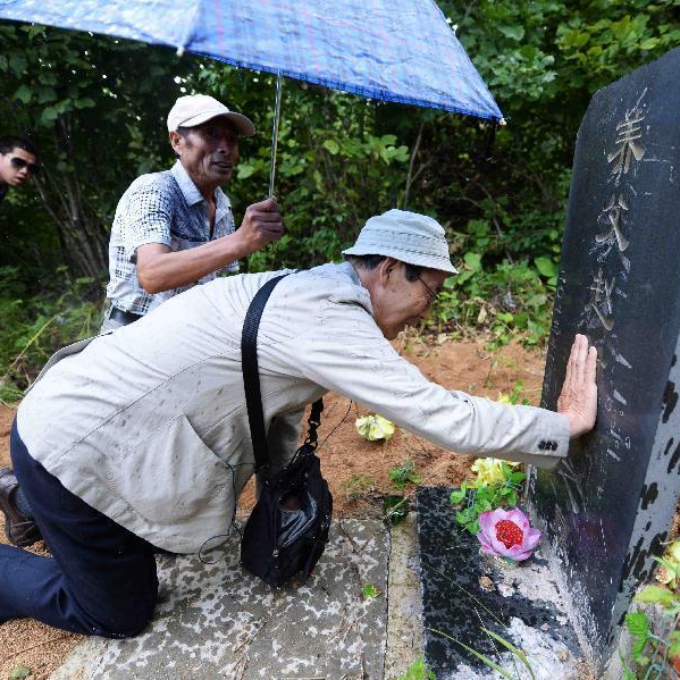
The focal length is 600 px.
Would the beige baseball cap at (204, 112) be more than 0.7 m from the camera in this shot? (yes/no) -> Yes.
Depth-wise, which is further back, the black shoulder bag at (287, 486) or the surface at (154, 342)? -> The more distant is the black shoulder bag at (287, 486).
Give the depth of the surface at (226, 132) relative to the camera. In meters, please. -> Its depth is about 1.821 m.
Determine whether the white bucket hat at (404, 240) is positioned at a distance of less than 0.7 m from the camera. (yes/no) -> No.
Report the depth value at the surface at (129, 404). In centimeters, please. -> About 120.7 cm.
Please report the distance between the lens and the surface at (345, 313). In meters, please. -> The surface at (345, 313) sits about 1.171 m away.
